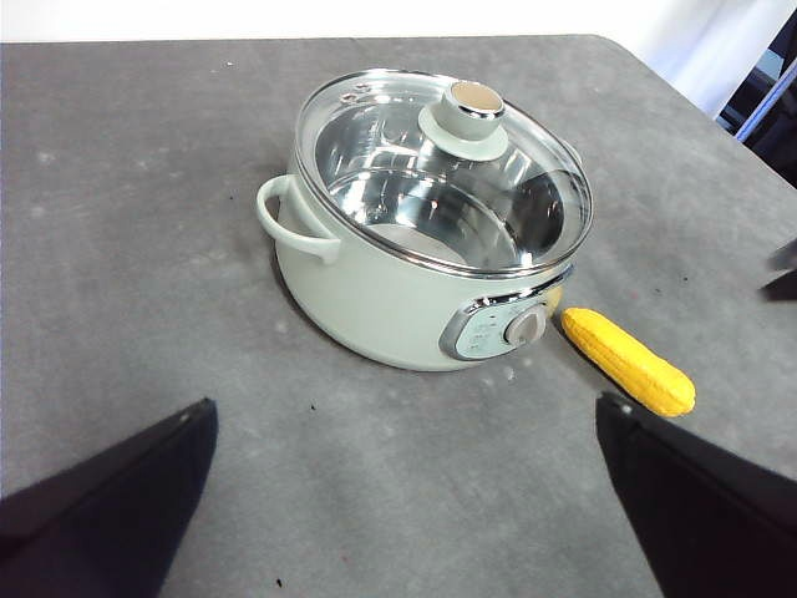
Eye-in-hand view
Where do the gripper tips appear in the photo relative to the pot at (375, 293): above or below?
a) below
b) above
a) below
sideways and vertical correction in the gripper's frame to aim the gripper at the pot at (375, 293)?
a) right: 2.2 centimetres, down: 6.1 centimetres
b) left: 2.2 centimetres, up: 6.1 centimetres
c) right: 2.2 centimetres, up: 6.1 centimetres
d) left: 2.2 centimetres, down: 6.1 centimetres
d) left: 2.2 centimetres, down: 6.1 centimetres
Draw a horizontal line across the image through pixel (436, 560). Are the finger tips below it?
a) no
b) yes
a) no
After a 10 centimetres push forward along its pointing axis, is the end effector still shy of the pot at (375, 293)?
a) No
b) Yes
b) Yes
